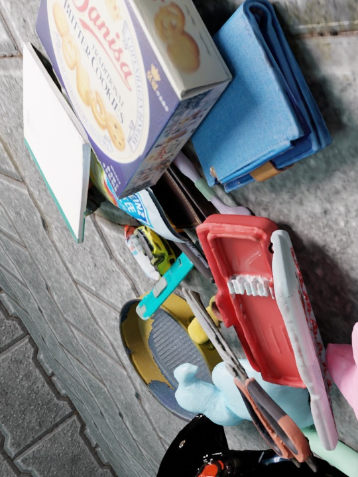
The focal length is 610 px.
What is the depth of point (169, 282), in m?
0.703
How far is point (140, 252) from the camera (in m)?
0.784
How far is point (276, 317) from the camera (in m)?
0.498
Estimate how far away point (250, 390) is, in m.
0.582
